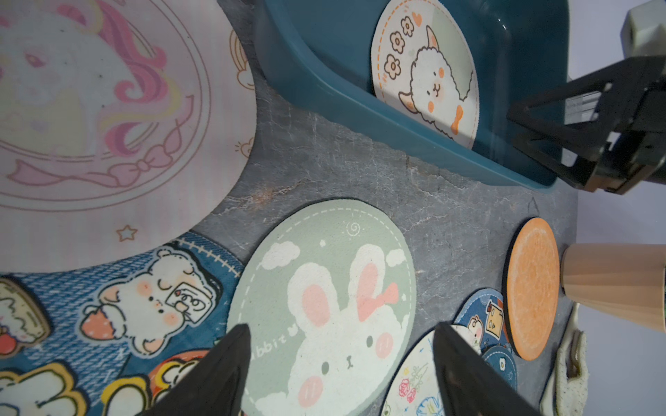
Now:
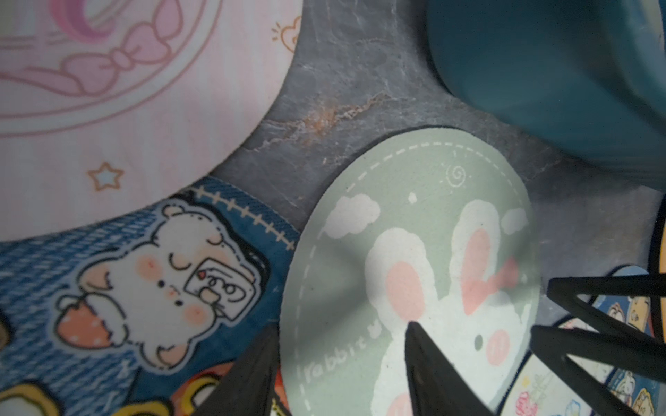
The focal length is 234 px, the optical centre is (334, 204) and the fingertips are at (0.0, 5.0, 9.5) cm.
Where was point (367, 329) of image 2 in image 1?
[287, 330]
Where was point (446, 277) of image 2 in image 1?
[345, 295]
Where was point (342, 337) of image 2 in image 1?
[269, 335]
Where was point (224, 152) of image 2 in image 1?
[199, 217]
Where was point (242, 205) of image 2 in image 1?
[208, 249]
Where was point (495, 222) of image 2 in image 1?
[381, 258]
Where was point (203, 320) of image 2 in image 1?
[175, 322]
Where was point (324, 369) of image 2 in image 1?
[255, 356]
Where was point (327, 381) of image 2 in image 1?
[256, 364]
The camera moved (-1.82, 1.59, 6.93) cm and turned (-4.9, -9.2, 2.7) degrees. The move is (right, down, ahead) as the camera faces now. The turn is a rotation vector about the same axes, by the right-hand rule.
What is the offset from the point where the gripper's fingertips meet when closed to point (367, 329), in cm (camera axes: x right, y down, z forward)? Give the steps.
Match in image 1: (287, 330)
Lens distortion: small
With the camera's turn undone = (287, 330) rotated by (4.9, 9.2, -2.7) degrees = (331, 305)
Shift in x = 331 - 367 = -36 px
Pixels from centre = 331 - 334 = -3 px
Depth = (focal length * move right - pixels from centre * move ahead) / shift = (234 * (-1.82) - (-3) * 6.93) / (-36) = (-425.88 - (-20.79)) / (-36) = -405.09 / (-36) = 11.3 cm
Right of the camera: about 1.5 cm
Down from the camera: about 5.7 cm
From the fingertips = (right, down, depth) - fingertips = (1.5, 5.7, 11.3) - (0.0, 5.0, 9.5) = (1.5, 0.7, 1.8) cm
Between the fingers? maybe
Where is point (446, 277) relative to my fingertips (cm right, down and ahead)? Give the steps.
Match in image 1: (345, 295)
Lens distortion: small
With the camera's turn undone = (345, 295) rotated by (4.9, 9.2, -2.7) degrees = (386, 273)
Shift in x = 386 - 446 = -60 px
Pixels from centre = 386 - 334 = 52 px
Depth = (focal length * move right - pixels from centre * move ahead) / shift = (234 * (-1.82) - 52 * 6.93) / (-60) = (-425.88 - 360.36) / (-60) = -786.24 / (-60) = 13.1 cm
Right of the camera: about 6.2 cm
Down from the camera: about 3.8 cm
From the fingertips = (right, down, depth) - fingertips = (6.2, 3.8, 13.1) - (0.0, 5.0, 9.5) = (6.2, -1.2, 3.6) cm
Between the fingers? no
